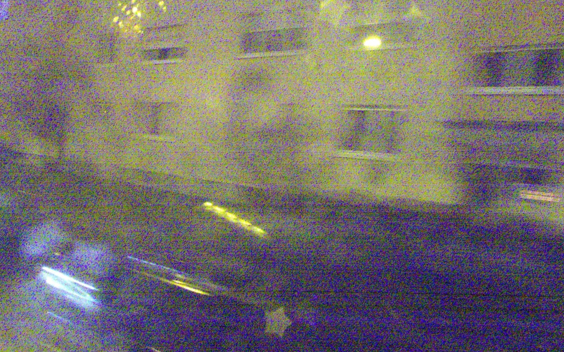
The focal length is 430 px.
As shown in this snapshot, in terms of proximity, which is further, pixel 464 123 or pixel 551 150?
pixel 464 123

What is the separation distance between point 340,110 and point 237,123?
364cm

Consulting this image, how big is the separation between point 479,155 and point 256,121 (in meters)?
6.42

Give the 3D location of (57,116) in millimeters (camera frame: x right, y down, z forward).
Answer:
(-7131, -1804, 13301)

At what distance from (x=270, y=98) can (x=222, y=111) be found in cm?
189

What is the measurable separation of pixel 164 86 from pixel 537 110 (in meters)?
11.6

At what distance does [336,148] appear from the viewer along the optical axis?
465 inches

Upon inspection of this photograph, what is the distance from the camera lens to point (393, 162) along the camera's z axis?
1110 cm

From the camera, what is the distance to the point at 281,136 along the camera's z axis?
10.7m

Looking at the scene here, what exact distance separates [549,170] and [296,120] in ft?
20.7

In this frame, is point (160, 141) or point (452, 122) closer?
point (452, 122)

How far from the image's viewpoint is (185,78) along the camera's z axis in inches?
593

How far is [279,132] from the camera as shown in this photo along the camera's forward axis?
1277 cm

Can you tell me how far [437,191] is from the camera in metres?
10.3

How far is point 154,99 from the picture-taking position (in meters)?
15.9

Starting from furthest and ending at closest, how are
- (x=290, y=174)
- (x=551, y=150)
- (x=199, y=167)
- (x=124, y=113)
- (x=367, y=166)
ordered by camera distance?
(x=124, y=113)
(x=199, y=167)
(x=290, y=174)
(x=367, y=166)
(x=551, y=150)

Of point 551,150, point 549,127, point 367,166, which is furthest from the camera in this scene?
point 367,166

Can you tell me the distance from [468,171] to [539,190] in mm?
1505

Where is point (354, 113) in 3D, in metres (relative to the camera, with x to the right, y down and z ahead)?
(1.95, -1.65, 11.75)

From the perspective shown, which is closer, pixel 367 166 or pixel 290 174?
pixel 367 166

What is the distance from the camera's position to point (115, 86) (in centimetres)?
1720

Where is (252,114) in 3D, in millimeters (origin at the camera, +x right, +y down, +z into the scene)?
(-956, -1873, 13560)

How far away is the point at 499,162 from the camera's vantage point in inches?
405
